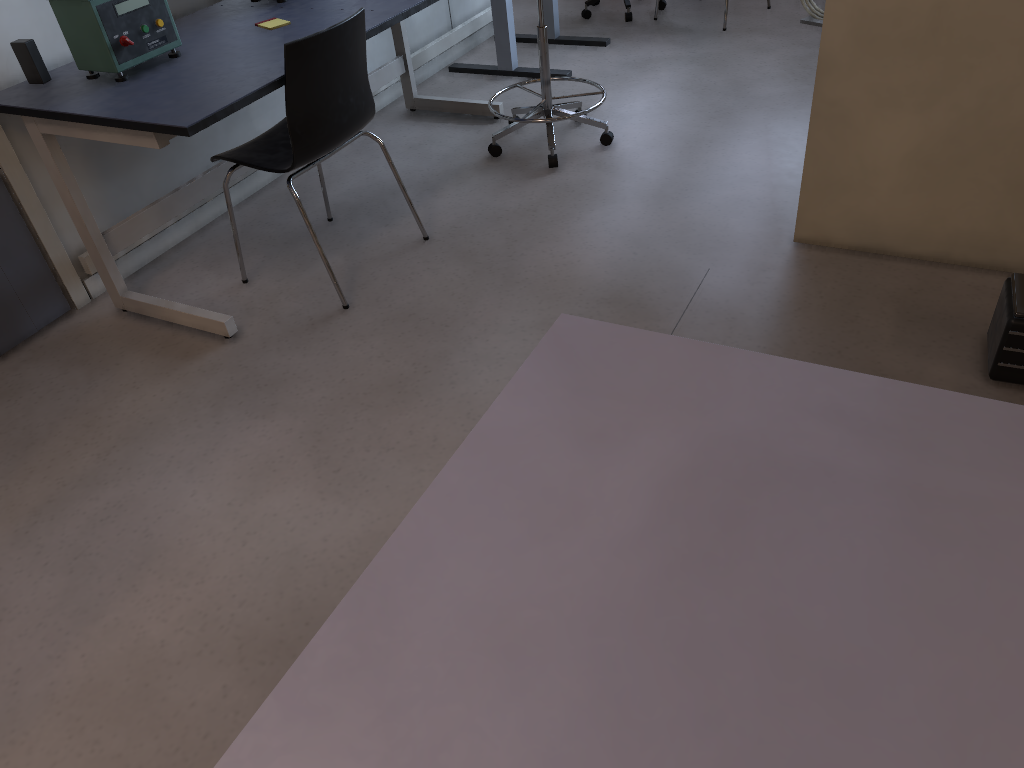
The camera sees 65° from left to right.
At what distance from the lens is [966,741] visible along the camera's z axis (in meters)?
0.680

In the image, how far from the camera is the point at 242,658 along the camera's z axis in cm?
169.0

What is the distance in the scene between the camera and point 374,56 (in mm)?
4051

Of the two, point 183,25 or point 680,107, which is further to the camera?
point 680,107

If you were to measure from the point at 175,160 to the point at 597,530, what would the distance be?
9.308ft

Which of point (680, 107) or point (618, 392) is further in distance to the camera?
point (680, 107)

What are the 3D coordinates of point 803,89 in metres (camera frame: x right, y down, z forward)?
(1.382, -1.396, 3.801)

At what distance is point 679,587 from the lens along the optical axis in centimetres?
82.9

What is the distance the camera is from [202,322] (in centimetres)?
263.9

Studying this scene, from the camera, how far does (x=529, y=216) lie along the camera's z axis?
10.141 feet

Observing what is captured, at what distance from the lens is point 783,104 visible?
3.686 m

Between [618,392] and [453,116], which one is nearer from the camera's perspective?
[618,392]

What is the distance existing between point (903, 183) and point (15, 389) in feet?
9.353

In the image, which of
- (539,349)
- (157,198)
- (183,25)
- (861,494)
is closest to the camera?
(861,494)

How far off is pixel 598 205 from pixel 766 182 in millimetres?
658

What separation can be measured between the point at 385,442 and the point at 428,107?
2.427 meters

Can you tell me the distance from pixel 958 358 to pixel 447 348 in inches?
57.09

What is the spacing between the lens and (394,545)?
91.1cm

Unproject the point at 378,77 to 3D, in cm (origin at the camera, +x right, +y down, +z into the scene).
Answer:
(-63.2, -145.0, 379.4)

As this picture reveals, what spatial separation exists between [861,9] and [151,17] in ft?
6.858

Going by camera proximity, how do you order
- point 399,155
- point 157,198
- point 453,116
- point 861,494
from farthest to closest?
point 453,116
point 399,155
point 157,198
point 861,494

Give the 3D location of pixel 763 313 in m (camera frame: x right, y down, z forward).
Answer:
(0.768, -0.215, 2.450)

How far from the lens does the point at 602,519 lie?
909 mm
